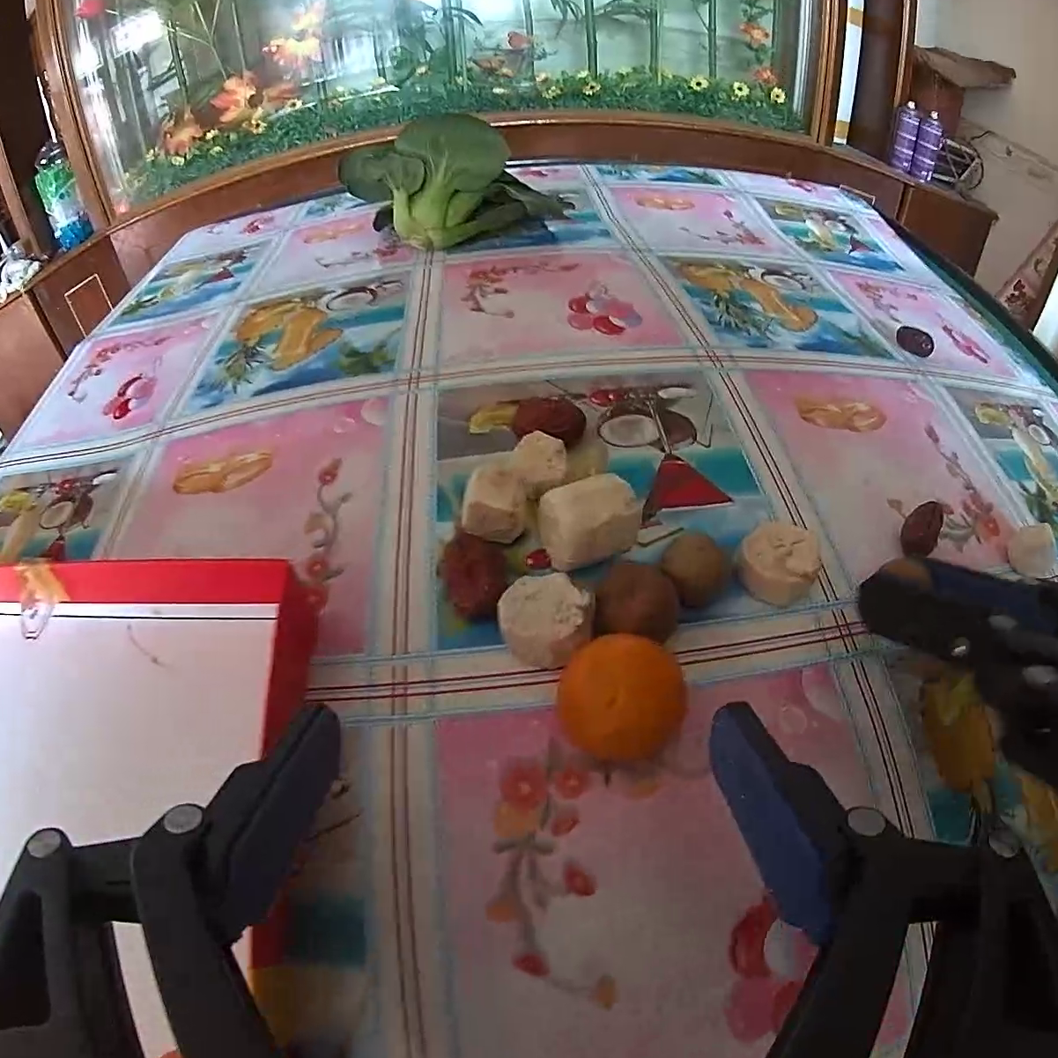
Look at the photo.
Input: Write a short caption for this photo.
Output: A gripper reaches over a colourful tablecloth scattered with food items and a leafy green vegetable.
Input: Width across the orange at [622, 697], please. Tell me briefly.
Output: About 3.2 centimeters across.
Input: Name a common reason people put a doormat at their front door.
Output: People use a doormat to wipe dirt off their shoes before going inside.
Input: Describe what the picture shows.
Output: A table with a patterned cloth holds an orange fruit, pale chunks, brown and dark red pieces, a leafy green vegetable and a red-and-white box, with black and blue gripper jaws in the foreground and a floral glass panel behind.
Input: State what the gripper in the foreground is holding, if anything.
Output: The gripper is open and isn't holding anything.
